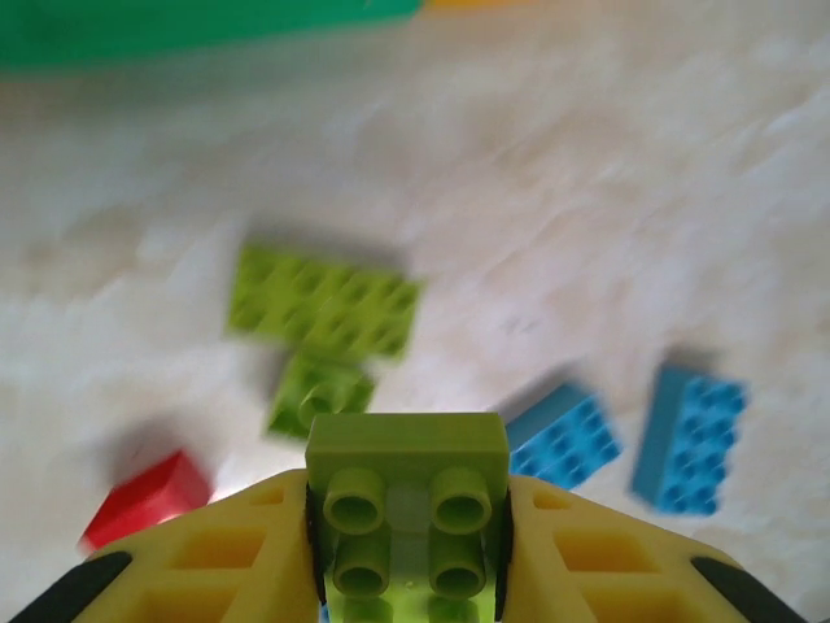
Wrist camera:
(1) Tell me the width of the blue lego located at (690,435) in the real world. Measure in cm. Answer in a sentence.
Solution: The physical width of the blue lego located at (690,435) comes out to 3.6 centimeters.
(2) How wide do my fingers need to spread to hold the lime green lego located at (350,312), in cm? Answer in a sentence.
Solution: Measured across, the lime green lego located at (350,312) comes to 3.1 centimeters.
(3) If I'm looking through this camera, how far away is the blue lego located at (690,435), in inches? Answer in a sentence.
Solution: In camera coordinates, the blue lego located at (690,435) has a depth of 8.8 inches.
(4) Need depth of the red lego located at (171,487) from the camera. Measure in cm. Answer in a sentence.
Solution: The z-distance from the camera to the red lego located at (171,487) is 16.6 centimeters.
